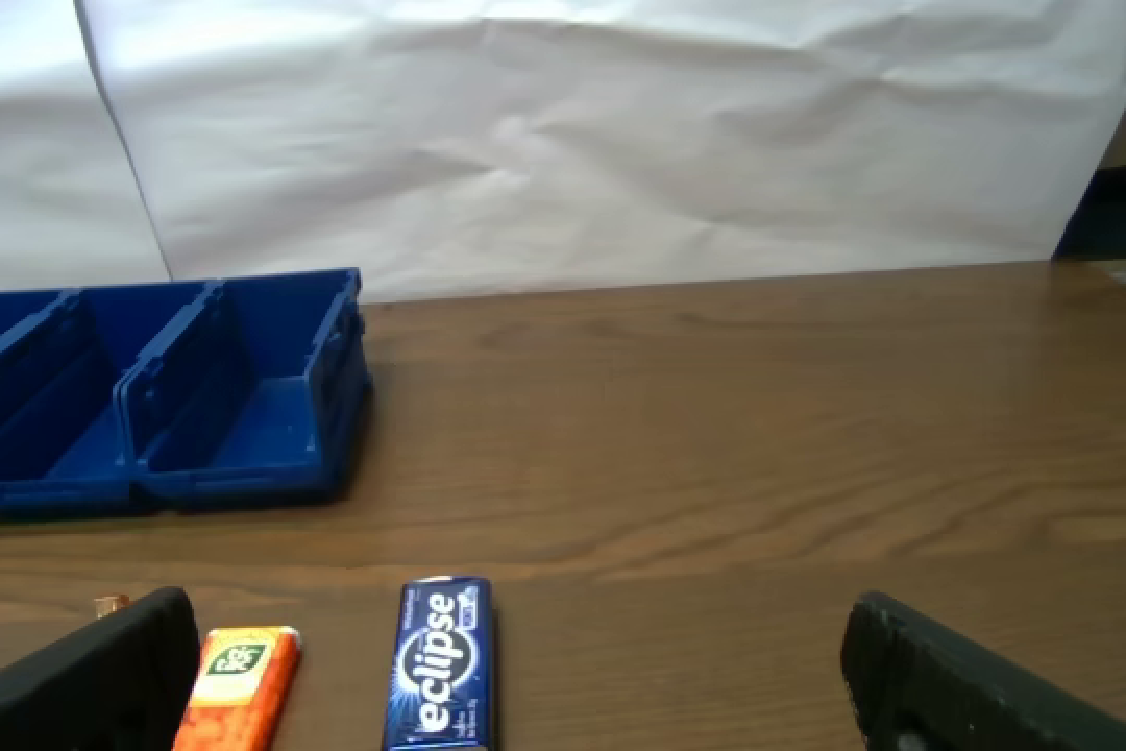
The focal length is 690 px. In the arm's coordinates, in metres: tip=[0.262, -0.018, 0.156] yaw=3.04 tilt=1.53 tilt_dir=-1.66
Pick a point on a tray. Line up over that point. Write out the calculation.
Tray: pixel (136, 397)
Spot straight below the gripper: below the image
Gap right in the image ~ -0.215 m
Gap up in the image ~ 0.225 m
Image right, in the arm's axes = (cos(yaw), sin(yaw)) = (cos(3.04), sin(3.04)) = (-0.995, 0.101)
Image up, in the arm's axes = (-sin(yaw), cos(yaw)) = (-0.101, -0.995)
Move = gap right * image right + gap up * image up = -0.215 * (-0.995, 0.101) + 0.225 * (-0.101, -0.995) = (0.191, -0.246) m
Target = tip + move = (0.262, -0.018) + (0.191, -0.246) = (0.453, -0.264) m
Distance to move = sqrt(0.191**2 + (-0.246)**2) = 0.311 m
Lined up already (within 0.02 m)? 0.311 >= 0.02, so no
